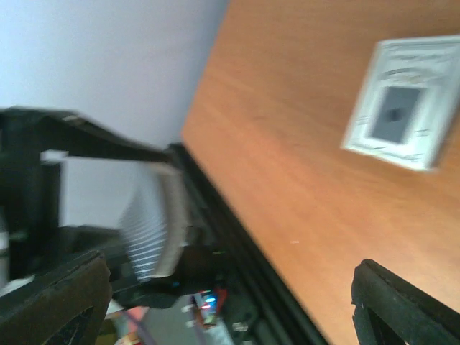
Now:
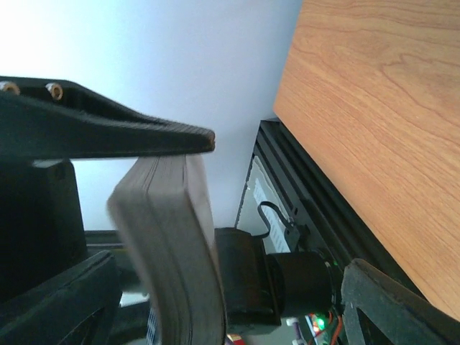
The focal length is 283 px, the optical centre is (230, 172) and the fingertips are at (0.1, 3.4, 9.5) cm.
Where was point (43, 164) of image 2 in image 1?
[49, 163]
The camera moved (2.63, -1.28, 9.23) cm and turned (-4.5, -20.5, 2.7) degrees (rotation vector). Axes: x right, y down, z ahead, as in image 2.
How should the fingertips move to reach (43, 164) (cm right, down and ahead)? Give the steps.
Match in image 1: (49, 163)
Lens distortion: small
Without the rotation = (49, 163) rotated by (4.5, 20.5, -2.7) degrees = (168, 148)
Parallax in x = 168 - 43 = 125 px
Pixels from centre = 168 - 230 = -62 px
Depth = (focal length · move right - pixels from centre · move ahead) / parallax = (283 · 2.63 - (-62) · 9.23) / 125 = (744.29 - (-572.26)) / 125 = 1316.55 / 125 = 10.5 cm
Right of the camera = (x - centre x) · depth / focal length = (43 - 230) · 10.5 / 283 = -6.9 cm
Down from the camera = (y - centre y) · depth / focal length = (164 - 172) · 10.5 / 283 = -0.3 cm
Offset = (right, down, depth) - fingertips = (-6.9, -0.3, 10.5) - (0.1, 3.4, 9.5) = (-7.0, -3.7, 1.0) cm
Between the fingers? no
